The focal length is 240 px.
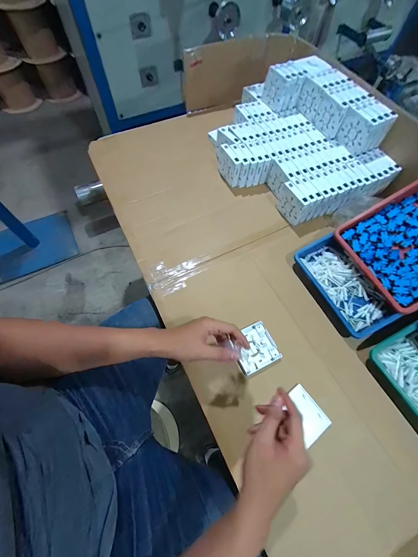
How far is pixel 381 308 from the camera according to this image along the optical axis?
54.7cm

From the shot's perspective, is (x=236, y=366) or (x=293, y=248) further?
(x=293, y=248)

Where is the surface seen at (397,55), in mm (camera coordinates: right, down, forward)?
(1272, -1504, 1636)

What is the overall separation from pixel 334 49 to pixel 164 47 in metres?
1.23

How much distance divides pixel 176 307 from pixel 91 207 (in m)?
1.19

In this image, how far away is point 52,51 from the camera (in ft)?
6.31

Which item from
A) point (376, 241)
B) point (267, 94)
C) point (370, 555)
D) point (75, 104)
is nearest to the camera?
point (370, 555)

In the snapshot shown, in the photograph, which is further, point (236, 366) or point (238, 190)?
point (238, 190)

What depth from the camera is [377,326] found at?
52.0cm

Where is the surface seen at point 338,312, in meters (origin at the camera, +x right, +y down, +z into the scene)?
(0.295, 0.076, 0.551)

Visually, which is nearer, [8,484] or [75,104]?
[8,484]

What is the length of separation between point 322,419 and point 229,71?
42.96 inches

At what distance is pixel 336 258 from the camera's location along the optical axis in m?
0.60

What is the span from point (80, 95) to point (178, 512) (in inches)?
114.76

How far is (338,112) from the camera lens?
65.9 centimetres

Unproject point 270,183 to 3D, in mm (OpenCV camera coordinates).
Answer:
(187, -289, 736)

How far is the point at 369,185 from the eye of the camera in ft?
2.14

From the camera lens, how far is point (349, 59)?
5.436 feet

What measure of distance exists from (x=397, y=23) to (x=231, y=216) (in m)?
1.85

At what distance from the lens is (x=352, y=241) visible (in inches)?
22.80

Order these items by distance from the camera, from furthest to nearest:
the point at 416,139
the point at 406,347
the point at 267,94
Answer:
the point at 267,94, the point at 416,139, the point at 406,347

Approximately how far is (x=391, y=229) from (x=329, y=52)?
1780 mm

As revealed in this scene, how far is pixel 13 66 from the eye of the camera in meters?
1.88
